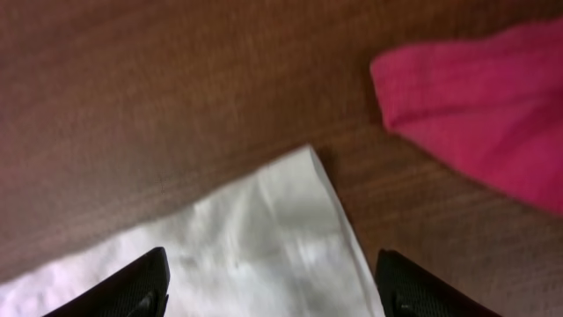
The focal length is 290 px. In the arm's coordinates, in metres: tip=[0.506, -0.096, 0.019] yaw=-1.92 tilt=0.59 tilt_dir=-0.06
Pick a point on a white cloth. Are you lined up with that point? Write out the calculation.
White cloth: pixel (266, 260)
Spot straight below the gripper: (291, 247)
Error right in the picture ≈ -0.012 m
Error up in the picture ≈ -0.006 m
Picture right, in the arm's axes = (cos(yaw), sin(yaw)) = (cos(-1.92), sin(-1.92)) = (-0.342, -0.940)
Picture up, in the arm's axes = (-sin(yaw), cos(yaw)) = (0.940, -0.342)
Move = error right × picture right + error up × picture up = -0.012 × (-0.342, -0.940) + (-0.006) × (0.940, -0.342) = (-0.002, 0.013) m
New position = tip + move = (0.506, -0.096) + (-0.002, 0.013) = (0.504, -0.083) m
Length of the move = √((-0.002)² + 0.013²) = 0.013 m
Lined up (within 0.02 m)? 0.013 < 0.02, so yes
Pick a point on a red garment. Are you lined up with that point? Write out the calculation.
Red garment: pixel (470, 92)
Spot straight below the gripper: (291, 247)
Error right in the picture ≈ 0.070 m
Error up in the picture ≈ 0.062 m
Picture right, in the arm's axes = (cos(yaw), sin(yaw)) = (cos(-1.92), sin(-1.92)) = (-0.342, -0.940)
Picture up, in the arm's axes = (-sin(yaw), cos(yaw)) = (0.940, -0.342)
Move = error right × picture right + error up × picture up = 0.070 × (-0.342, -0.940) + 0.062 × (0.940, -0.342) = (0.034, -0.087) m
New position = tip + move = (0.506, -0.096) + (0.034, -0.087) = (0.540, -0.183) m
Length of the move = √(0.034² + (-0.087)²) = 0.093 m
Lined up (within 0.02 m)? 0.093 ≥ 0.02, so no
